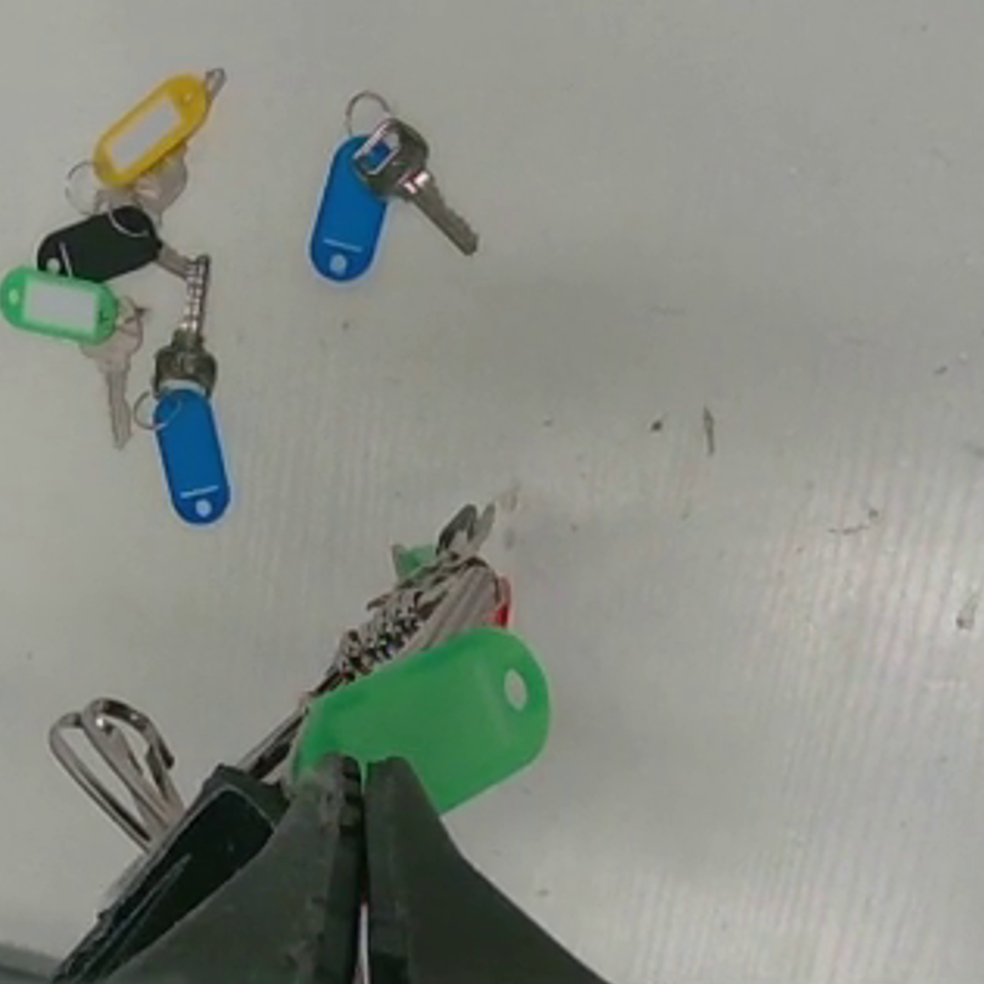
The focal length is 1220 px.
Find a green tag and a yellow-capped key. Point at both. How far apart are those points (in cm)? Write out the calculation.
Green tag: pixel (51, 306), depth ≈ 44.1 cm
Yellow-capped key: pixel (157, 129), depth ≈ 42.3 cm
Offset across the image ≈ 7.1 cm
Depth offset = 44.1 - 42.3 = 1.8 cm
Total distance = √(offset across the image² + depth offset²) = √(7.1² + 1.8²) = 7.3 cm
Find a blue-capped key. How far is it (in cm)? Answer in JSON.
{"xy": [350, 222], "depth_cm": 40.8}
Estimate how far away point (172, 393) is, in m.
0.433
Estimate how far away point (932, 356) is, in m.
0.369
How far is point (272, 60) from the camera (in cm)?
41.3
